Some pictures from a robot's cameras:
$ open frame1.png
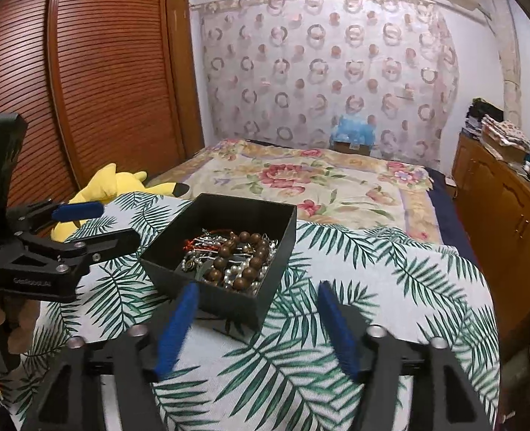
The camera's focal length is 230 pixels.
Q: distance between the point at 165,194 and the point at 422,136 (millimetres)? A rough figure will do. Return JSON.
{"value_mm": 1946}
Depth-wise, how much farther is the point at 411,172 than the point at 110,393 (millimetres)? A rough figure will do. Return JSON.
{"value_mm": 964}
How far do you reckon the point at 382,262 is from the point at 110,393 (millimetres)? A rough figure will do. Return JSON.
{"value_mm": 330}
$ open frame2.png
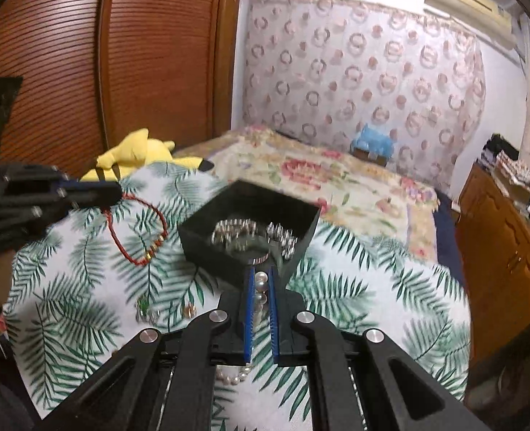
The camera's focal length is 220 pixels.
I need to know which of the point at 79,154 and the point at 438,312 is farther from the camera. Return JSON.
{"value": "point at 79,154"}
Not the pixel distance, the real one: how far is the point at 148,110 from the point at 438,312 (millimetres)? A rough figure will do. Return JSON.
{"value_mm": 1250}
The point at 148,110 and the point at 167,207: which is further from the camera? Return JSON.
{"value": "point at 148,110"}
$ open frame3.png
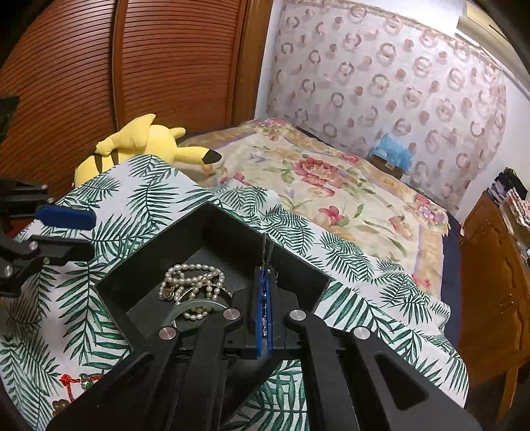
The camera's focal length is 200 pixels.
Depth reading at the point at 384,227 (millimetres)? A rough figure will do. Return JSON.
{"value_mm": 726}
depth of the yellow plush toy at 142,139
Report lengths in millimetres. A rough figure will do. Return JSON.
{"value_mm": 513}
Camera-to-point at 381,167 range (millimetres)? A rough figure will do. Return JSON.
{"value_mm": 1398}
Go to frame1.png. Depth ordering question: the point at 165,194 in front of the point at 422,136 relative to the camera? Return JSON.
{"value": true}
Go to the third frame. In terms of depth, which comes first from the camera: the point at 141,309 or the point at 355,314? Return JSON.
{"value": "point at 141,309"}
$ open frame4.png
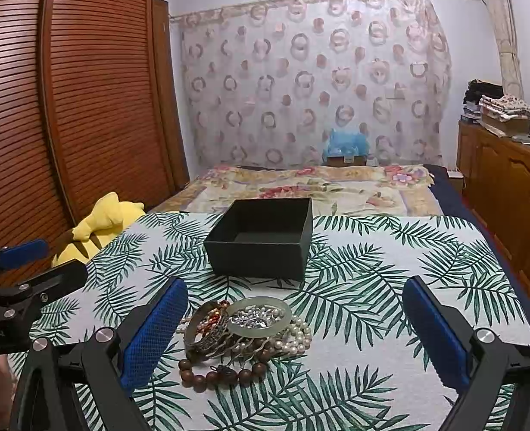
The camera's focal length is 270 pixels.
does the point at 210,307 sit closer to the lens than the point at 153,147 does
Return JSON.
{"value": true}
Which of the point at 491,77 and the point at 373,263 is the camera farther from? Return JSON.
{"value": "point at 491,77"}
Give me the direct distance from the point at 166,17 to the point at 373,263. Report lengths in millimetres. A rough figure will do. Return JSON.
{"value_mm": 2702}
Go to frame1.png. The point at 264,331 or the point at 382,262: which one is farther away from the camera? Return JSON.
{"value": "point at 382,262"}
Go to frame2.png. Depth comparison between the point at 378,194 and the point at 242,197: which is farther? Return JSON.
{"value": "point at 378,194"}
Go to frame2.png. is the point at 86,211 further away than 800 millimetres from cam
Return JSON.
{"value": false}
